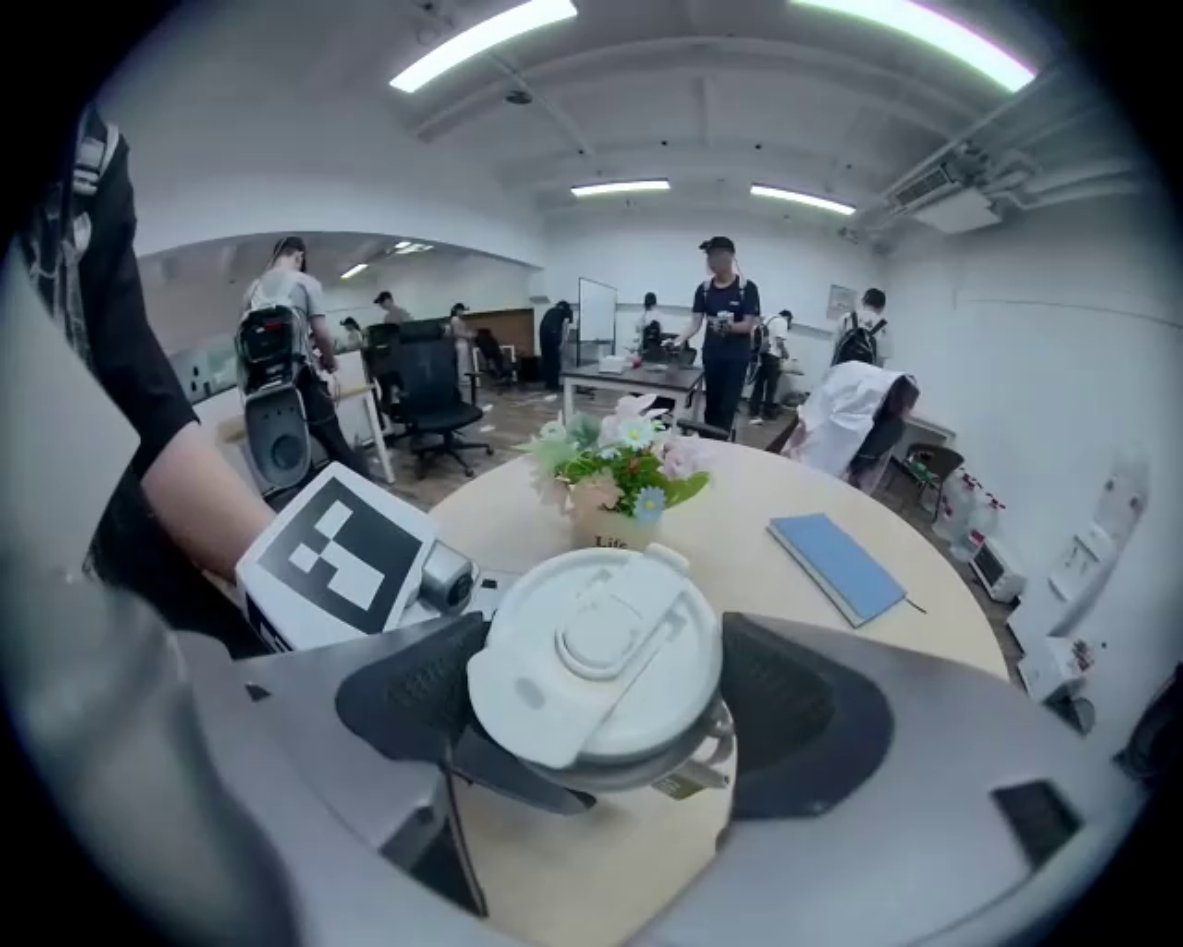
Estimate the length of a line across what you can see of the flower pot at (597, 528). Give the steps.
Actual size ≈ 10.5 cm
Edge pixels: (574, 526), (657, 532)
Size in the image = √((657 - 574)² + (532 - 526)²) = 83 px
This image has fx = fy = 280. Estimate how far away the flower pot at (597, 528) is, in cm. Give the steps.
Distance = focal length · actual size / size in the image = 280 · 10.5 / 83 = 35.4 cm
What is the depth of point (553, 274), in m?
4.57
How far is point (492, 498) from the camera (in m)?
0.50
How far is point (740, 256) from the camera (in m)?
3.41
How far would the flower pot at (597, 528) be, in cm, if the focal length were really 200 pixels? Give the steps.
Distance = focal length · actual size / size in the image = 200 · 10.5 / 83 = 25.3 cm
